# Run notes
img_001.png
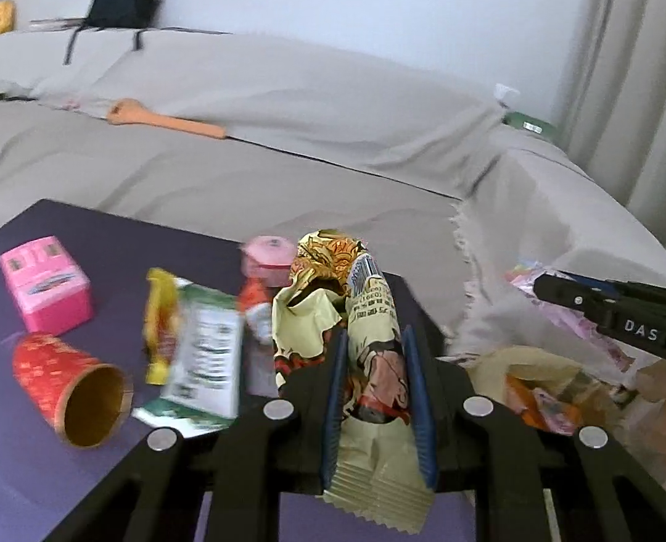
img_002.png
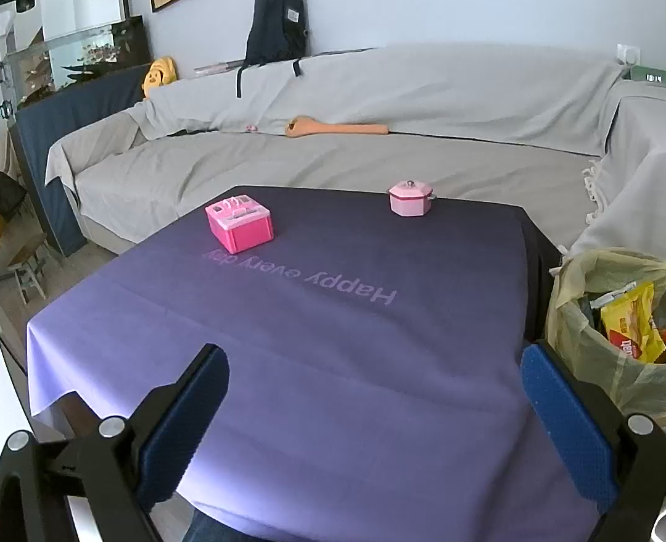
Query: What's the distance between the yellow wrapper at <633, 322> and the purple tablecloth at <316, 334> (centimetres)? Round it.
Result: 35 cm
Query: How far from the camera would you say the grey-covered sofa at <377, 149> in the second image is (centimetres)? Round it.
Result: 98 cm
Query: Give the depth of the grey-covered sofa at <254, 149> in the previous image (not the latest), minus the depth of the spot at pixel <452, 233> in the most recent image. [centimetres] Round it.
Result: 40 cm
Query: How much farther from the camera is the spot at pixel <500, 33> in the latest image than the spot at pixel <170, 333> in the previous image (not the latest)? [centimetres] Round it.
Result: 70 cm
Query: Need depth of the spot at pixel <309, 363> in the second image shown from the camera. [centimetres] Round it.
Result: 33 cm
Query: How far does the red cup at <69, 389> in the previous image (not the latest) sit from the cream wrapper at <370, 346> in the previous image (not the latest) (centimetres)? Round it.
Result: 20 cm
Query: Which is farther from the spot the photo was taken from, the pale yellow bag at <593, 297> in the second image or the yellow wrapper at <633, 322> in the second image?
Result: The pale yellow bag
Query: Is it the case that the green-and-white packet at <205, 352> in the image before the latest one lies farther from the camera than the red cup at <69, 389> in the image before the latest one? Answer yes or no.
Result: Yes
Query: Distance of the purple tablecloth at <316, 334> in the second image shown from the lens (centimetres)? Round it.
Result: 36 cm
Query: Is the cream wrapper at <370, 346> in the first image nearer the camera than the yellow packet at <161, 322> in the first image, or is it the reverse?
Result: The cream wrapper
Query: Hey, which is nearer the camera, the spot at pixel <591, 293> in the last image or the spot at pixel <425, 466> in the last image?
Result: The spot at pixel <425, 466> in the last image
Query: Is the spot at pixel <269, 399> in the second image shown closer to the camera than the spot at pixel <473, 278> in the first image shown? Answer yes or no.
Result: Yes
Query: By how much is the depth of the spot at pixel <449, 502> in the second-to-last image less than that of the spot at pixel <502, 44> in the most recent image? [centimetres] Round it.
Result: 80 cm
